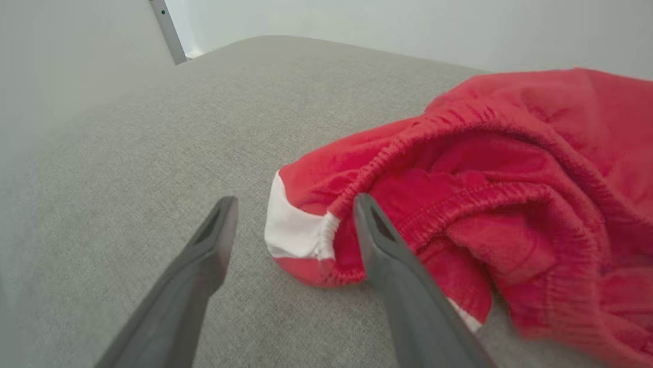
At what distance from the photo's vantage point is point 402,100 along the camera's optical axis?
253 mm

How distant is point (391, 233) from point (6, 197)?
0.401 m

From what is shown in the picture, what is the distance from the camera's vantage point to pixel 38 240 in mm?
217

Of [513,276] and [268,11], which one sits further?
[268,11]

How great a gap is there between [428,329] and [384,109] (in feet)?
0.673

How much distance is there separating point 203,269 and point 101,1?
1.028m

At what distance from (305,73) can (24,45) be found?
822mm

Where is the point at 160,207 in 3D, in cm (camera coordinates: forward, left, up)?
(20.5, 12.1, -1.7)

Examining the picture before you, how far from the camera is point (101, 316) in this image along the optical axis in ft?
0.526

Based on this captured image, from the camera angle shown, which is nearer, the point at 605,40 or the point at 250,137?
the point at 250,137

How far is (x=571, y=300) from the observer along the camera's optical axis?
0.338 feet

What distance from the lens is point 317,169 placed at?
0.154 metres

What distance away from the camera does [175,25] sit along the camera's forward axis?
37.30 inches

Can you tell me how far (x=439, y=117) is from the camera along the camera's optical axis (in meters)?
0.127

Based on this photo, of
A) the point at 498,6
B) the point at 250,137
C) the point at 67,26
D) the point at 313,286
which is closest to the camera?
the point at 313,286

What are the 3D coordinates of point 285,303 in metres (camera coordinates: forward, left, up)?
(0.142, 0.020, -0.059)

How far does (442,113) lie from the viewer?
12.7 cm

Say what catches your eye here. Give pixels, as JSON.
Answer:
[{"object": "waistband", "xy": [461, 198]}, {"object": "white band", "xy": [291, 222]}]
